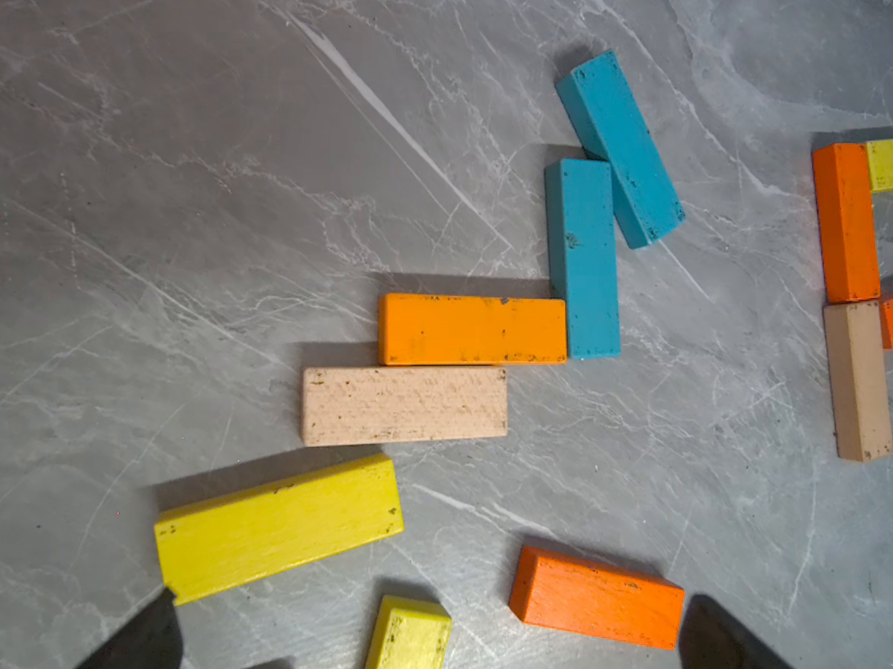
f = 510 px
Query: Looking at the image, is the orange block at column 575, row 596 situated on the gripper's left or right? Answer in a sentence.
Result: From the hand's current position, the orange block at column 575, row 596 is to the right.
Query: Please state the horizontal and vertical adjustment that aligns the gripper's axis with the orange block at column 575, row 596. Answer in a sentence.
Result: The sideways and vertical offset from the gripper's axis to the orange block at column 575, row 596 is 64 mm to the right and 118 mm down.
